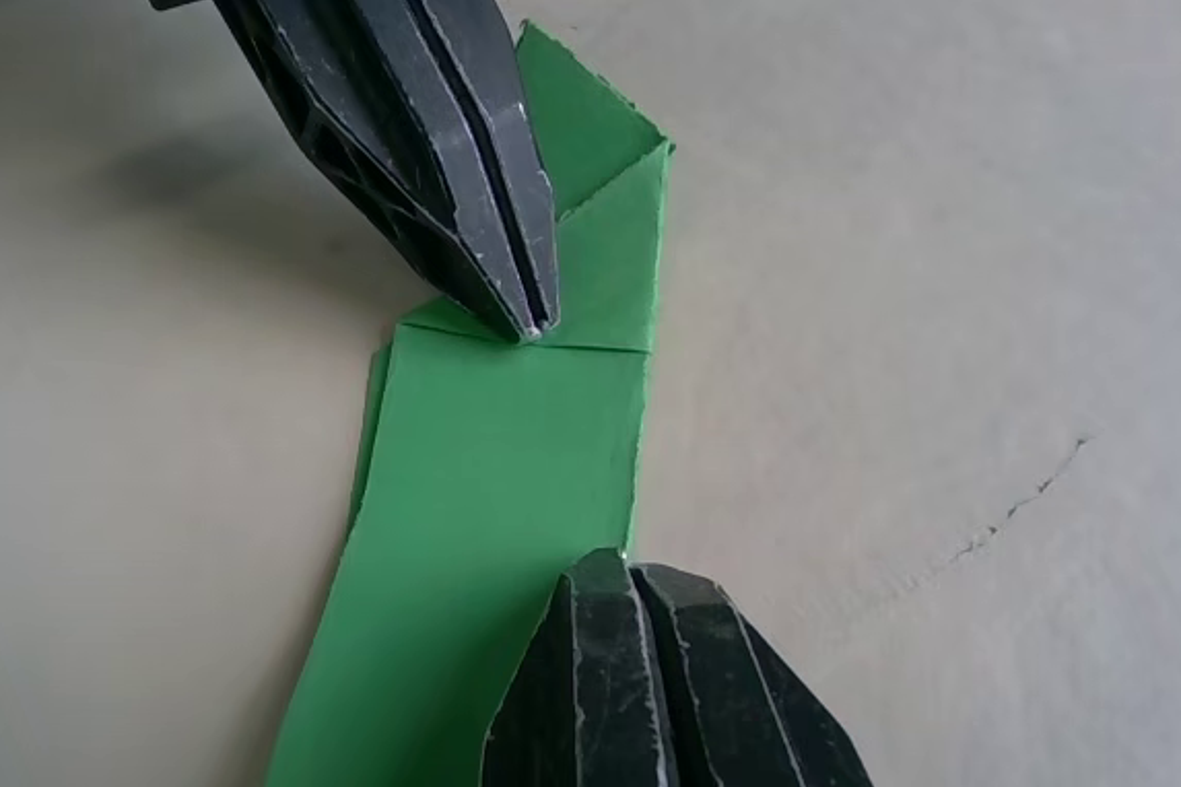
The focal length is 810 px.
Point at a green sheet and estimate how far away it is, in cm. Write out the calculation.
Position in the image: (497, 470)
Edge pixels: (363, 452), (630, 521)
Size in pixels = √((630 - 363)² + (521 - 452)²) = 276 px
Real size ≈ 4.0 cm
Depth = focal length · real size / size in pixels = 810 · 4.0 / 276 = 11.7 cm
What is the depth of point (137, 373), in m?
0.122
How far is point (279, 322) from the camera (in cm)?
12.6
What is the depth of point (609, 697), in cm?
6.6
